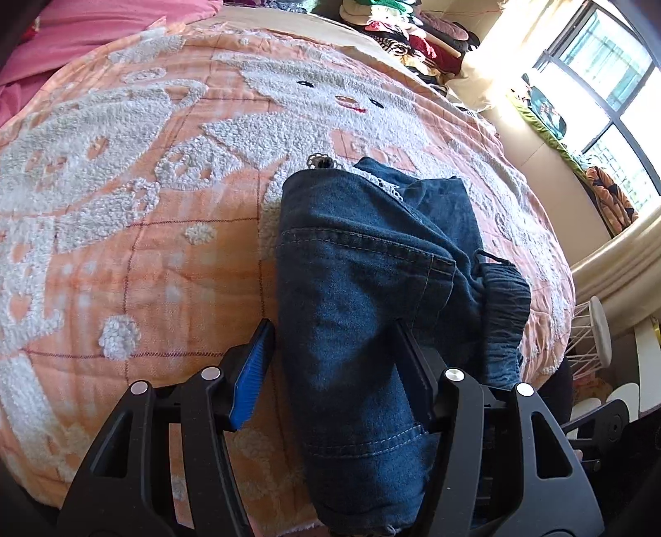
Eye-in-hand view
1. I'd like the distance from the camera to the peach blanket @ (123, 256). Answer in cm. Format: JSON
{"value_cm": 10.7}
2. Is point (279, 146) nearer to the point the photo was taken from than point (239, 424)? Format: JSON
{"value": false}
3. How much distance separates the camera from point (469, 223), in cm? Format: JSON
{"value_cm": 19.4}
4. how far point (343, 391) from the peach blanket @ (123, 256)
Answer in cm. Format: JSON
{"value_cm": 13.2}
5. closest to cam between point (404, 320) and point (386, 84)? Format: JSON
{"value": "point (404, 320)"}
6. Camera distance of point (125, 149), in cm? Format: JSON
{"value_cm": 14.1}
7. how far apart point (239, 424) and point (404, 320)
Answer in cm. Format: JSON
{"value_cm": 8.2}
